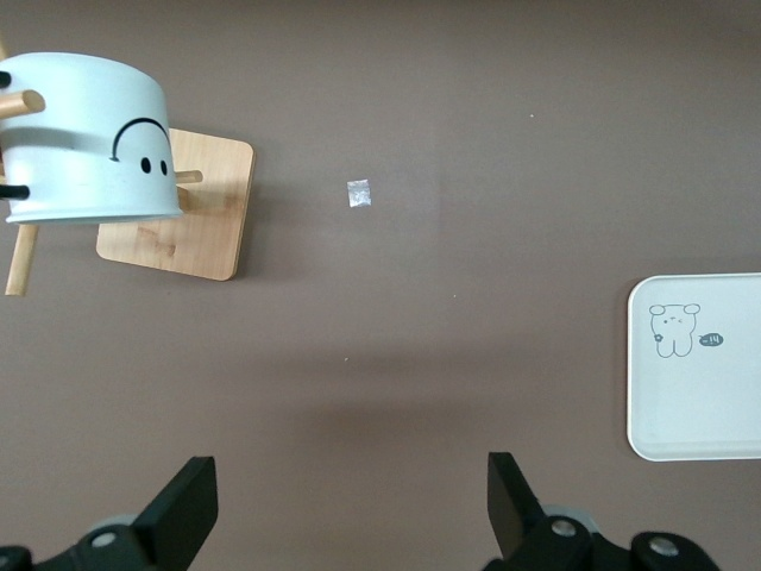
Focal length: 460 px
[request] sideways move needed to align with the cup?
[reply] left: 151mm
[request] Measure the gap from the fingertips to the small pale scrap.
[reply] roughly 408mm
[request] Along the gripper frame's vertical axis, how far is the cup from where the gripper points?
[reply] up: 135mm
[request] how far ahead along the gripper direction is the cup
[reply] roughly 97mm
